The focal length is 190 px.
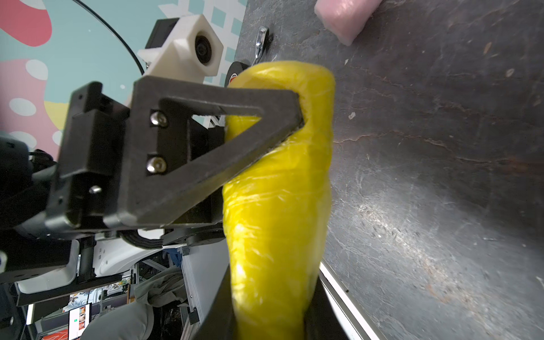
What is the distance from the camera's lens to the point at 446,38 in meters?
0.15

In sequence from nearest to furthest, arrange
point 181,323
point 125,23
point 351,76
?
point 351,76 < point 125,23 < point 181,323

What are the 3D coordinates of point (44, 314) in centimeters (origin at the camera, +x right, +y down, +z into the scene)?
(-32.6, 20.6, 27.8)

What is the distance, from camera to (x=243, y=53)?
410mm

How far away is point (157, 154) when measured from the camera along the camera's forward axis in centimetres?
8.2

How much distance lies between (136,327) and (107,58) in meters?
2.06

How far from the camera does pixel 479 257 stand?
133 mm

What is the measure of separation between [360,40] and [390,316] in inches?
10.13

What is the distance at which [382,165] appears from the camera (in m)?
0.18

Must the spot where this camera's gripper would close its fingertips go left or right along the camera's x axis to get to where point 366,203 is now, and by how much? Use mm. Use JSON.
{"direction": "right", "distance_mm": 101}

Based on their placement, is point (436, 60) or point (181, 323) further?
point (181, 323)

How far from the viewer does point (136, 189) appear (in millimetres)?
76

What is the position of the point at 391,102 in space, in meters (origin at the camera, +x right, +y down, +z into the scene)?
(0.117, -0.054, 0.180)

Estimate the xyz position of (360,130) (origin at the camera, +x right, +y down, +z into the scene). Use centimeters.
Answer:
(9.8, -3.4, 20.3)

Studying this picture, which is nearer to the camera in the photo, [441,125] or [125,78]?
[441,125]

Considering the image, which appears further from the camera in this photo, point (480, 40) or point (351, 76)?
point (351, 76)

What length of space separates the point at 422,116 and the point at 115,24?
504mm

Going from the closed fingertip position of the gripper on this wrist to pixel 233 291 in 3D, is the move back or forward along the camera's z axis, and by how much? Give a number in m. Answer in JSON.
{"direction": "back", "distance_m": 0.027}

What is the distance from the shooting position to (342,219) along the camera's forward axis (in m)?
0.21

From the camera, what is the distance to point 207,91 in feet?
0.29

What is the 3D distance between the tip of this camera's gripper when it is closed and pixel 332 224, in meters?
0.15

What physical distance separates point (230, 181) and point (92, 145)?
2.28 inches

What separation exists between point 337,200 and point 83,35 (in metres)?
0.50

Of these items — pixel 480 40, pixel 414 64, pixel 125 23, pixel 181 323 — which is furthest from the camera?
pixel 181 323

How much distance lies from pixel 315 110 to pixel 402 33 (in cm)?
16.6

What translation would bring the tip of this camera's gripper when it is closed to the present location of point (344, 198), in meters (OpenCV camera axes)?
(0.086, -0.015, 0.119)

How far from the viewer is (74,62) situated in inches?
13.88
